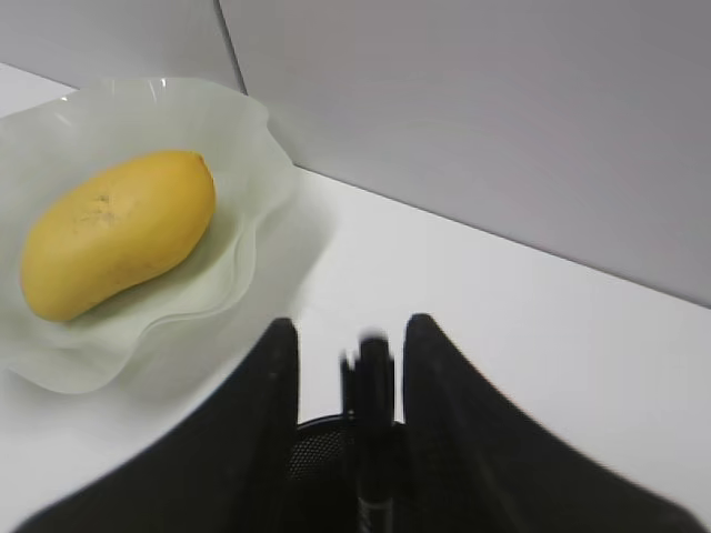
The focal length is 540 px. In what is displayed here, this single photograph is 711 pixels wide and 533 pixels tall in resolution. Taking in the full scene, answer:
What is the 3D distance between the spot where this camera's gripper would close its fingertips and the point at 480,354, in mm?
159

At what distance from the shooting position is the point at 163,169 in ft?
0.941

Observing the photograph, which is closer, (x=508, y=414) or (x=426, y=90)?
(x=508, y=414)

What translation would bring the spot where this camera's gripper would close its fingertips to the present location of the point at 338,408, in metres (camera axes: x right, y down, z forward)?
(-0.008, 0.051, 0.136)

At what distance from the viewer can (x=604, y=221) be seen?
260 millimetres

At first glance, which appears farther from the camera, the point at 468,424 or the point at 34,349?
the point at 34,349

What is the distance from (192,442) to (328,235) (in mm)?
246

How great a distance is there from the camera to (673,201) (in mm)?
233

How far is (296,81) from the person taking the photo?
30.6 cm

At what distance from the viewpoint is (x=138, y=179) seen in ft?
0.921

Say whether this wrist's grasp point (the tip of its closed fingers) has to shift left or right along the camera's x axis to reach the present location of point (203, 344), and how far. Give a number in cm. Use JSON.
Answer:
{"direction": "left", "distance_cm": 7.8}

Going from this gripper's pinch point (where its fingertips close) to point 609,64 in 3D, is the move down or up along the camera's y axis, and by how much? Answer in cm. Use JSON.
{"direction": "up", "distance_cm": 9.4}

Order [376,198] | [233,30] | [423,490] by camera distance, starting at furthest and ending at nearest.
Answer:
[376,198]
[233,30]
[423,490]

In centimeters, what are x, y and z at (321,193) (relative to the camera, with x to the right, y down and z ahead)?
(-2.3, -3.3, 34.1)

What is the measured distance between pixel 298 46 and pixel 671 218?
19.7 centimetres

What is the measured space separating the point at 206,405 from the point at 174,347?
0.212m

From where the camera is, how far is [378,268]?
0.986 feet

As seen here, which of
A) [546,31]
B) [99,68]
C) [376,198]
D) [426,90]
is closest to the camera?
[546,31]

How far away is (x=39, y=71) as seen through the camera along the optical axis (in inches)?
18.46

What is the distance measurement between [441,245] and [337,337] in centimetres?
7.8

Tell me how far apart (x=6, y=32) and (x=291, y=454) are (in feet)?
1.607

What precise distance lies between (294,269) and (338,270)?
2.5 centimetres

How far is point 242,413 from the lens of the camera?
8.2cm

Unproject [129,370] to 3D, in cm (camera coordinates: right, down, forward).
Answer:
(-11.5, 6.3, 27.7)

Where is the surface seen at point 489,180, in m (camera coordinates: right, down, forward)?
(0.068, -0.034, 0.281)

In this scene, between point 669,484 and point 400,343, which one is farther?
point 400,343

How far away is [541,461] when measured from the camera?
69mm
